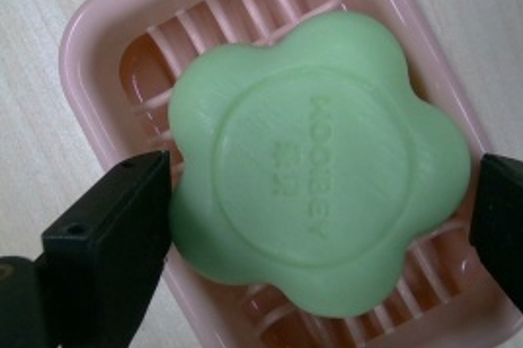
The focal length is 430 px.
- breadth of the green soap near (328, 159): 5.3 cm
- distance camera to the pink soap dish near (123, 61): 11.0 cm
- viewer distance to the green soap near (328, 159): 8.1 cm
